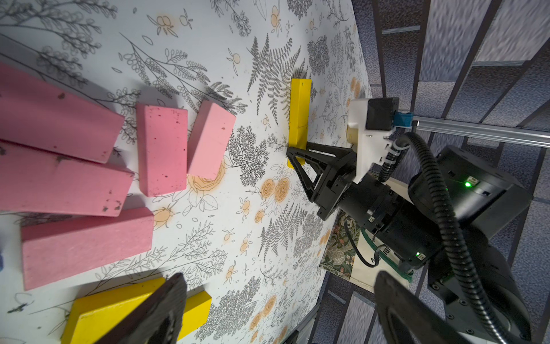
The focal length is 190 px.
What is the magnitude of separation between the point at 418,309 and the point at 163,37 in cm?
19.4

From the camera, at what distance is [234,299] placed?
0.284 metres

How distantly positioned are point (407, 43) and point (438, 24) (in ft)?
0.208

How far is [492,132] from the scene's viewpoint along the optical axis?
59.5cm

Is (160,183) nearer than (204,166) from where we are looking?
Yes

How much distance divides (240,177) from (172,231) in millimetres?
86

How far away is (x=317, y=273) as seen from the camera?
62.9 cm

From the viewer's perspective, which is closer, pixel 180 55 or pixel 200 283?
pixel 180 55

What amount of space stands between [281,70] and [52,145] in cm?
21.0

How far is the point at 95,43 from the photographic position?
10.7cm

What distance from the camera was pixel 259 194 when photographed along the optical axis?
0.268 meters

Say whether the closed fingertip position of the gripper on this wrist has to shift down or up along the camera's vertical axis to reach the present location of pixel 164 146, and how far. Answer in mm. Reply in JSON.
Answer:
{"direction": "up", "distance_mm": 67}

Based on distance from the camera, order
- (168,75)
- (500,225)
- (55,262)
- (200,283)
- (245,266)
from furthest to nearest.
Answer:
1. (245,266)
2. (200,283)
3. (500,225)
4. (168,75)
5. (55,262)

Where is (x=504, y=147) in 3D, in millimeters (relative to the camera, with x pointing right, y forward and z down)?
(694, 589, -68)

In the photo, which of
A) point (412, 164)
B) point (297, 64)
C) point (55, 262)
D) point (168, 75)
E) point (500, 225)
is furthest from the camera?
point (412, 164)

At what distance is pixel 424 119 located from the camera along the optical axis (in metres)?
0.687

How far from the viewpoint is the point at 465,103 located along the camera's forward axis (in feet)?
1.792

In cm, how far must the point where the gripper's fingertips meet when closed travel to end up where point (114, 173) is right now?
11.3

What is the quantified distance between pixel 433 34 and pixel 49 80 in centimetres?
56.2

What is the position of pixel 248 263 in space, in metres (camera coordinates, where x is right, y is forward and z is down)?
(-0.044, 0.289, 0.130)

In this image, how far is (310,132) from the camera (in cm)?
33.8

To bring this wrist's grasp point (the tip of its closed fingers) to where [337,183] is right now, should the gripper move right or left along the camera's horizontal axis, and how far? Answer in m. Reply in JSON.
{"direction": "right", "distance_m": 0.072}

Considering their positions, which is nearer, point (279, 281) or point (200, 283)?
point (200, 283)

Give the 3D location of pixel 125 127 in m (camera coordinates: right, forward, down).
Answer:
(-0.101, 0.128, -0.027)

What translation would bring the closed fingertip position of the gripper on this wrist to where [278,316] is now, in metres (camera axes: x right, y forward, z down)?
(0.001, 0.349, 0.264)

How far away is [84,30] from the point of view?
104 millimetres

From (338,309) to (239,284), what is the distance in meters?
0.643
